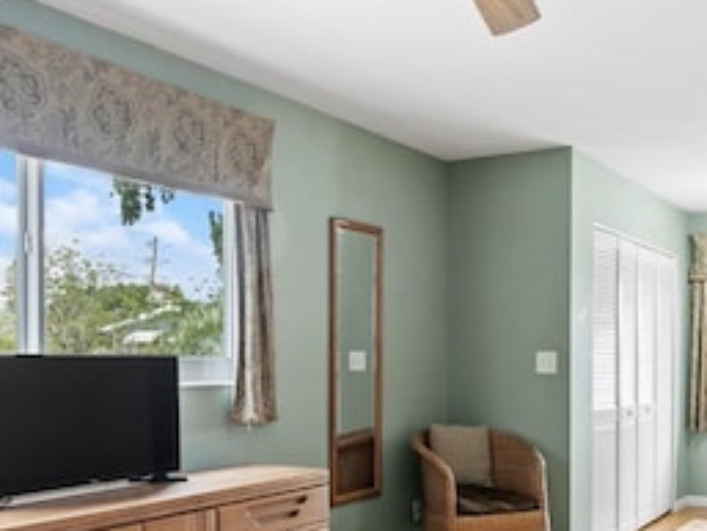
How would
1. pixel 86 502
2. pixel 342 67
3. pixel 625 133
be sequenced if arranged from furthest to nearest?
pixel 625 133, pixel 342 67, pixel 86 502

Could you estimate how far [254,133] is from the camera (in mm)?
4062

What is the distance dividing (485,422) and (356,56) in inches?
98.0

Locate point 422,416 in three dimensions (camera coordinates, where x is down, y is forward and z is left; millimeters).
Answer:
(949, 5046, -441)

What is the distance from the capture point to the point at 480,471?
15.9ft

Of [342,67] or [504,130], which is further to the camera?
[504,130]

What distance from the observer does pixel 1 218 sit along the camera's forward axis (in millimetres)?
3253

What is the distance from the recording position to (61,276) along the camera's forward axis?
3410 millimetres

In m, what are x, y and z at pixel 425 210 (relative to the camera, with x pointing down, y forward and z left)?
(-0.34, 5.25, -0.48)

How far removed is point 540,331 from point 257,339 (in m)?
1.83

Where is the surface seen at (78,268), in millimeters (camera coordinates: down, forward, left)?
(30, 3473, 1037)

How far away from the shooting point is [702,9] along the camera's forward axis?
294 cm

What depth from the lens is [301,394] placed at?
4271 millimetres

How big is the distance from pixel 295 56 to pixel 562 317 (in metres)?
2.17

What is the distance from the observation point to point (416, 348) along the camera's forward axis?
507 centimetres

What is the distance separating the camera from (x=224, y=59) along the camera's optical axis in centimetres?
385

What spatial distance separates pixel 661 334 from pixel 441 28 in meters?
3.86

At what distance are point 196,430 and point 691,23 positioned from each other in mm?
2677

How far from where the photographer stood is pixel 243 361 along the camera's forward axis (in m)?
3.93

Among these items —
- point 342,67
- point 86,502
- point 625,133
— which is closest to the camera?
point 86,502

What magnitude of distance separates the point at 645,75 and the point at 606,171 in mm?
1786

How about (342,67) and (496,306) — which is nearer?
(342,67)

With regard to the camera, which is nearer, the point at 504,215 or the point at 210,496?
the point at 210,496
